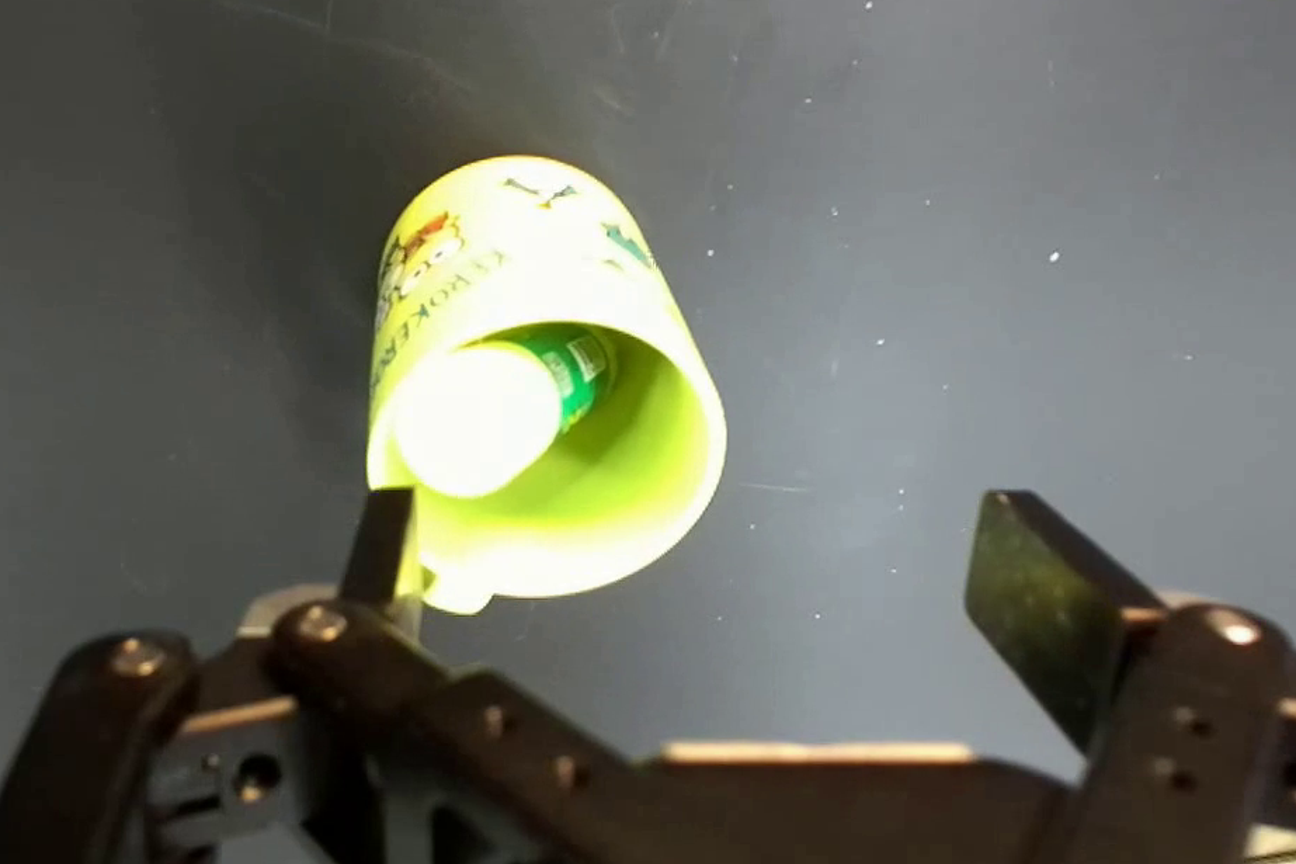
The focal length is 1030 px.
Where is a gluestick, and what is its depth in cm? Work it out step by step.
Position in the image: (482, 419)
Edges: (487, 338), (529, 467)
Size in pixels = √((529 - 487)² + (467 - 338)²) = 136 px
Actual size ≈ 3.0 cm
Depth = focal length · actual size / size in pixels = 1030 · 3.0 / 136 = 22.7 cm
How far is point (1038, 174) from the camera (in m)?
0.317
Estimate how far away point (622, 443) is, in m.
0.294
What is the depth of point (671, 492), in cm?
26.0
